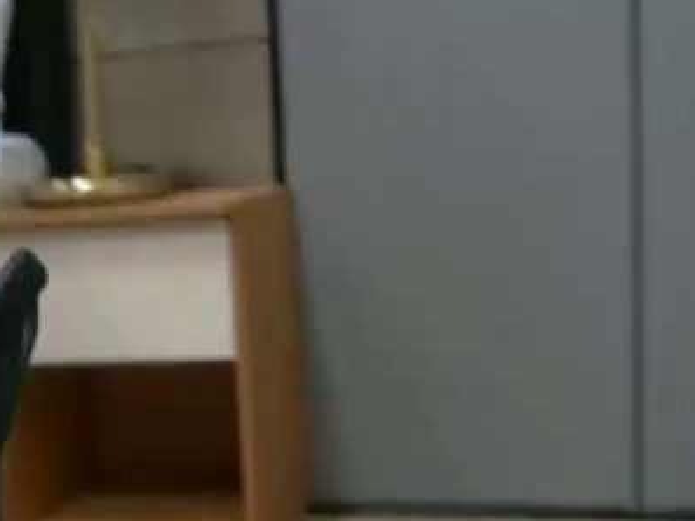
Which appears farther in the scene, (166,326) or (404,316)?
(404,316)

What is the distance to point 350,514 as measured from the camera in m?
1.422

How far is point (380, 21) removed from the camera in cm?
133.8

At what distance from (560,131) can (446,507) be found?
19.34 inches

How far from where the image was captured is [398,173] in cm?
135.6

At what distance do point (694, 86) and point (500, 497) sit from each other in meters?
0.560

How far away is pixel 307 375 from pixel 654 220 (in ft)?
1.906

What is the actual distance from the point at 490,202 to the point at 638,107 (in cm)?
24.2

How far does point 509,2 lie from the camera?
50.91 inches

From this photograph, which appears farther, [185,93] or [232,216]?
[185,93]

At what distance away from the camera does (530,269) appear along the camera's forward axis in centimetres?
132.5

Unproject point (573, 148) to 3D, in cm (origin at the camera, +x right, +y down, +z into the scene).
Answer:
(34.3, -12.6, 129.3)

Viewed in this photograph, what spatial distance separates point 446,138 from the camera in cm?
133.3

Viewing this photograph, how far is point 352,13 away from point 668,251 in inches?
21.89

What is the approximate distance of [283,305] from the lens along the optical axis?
1.319m

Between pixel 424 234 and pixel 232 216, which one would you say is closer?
pixel 232 216

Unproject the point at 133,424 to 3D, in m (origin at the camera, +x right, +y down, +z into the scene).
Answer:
(-0.374, 0.215, 1.465)

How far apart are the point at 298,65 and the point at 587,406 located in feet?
2.014

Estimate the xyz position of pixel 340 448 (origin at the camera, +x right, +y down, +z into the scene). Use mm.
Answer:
(-13, 240, 1424)

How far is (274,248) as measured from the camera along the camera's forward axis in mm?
1274

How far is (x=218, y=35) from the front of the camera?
1.395 meters
